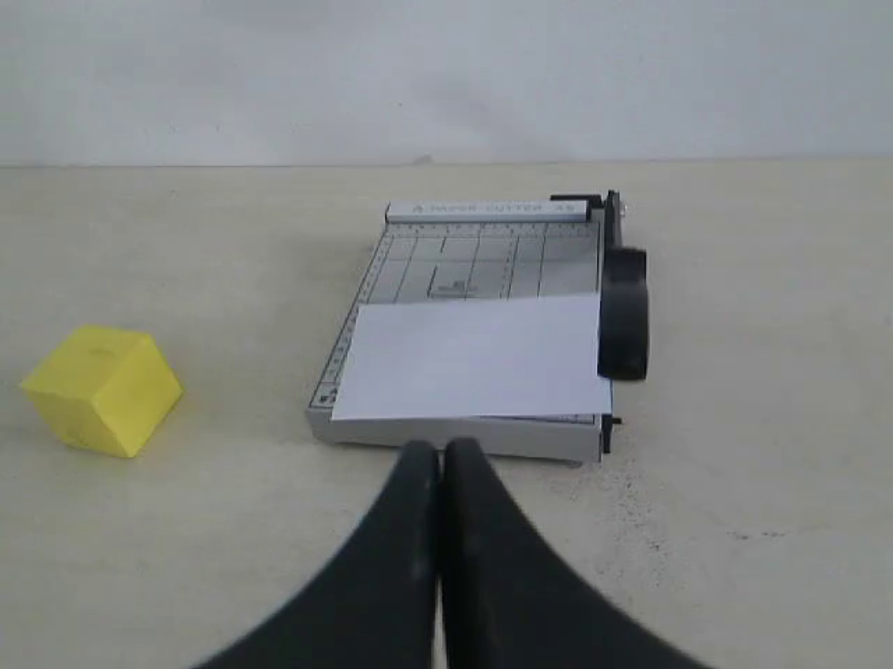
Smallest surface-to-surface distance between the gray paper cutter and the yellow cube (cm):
11.5
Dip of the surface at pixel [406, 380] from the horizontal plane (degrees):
1
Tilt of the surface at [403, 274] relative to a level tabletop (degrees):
1
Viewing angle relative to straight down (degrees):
48
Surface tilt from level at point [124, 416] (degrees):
90
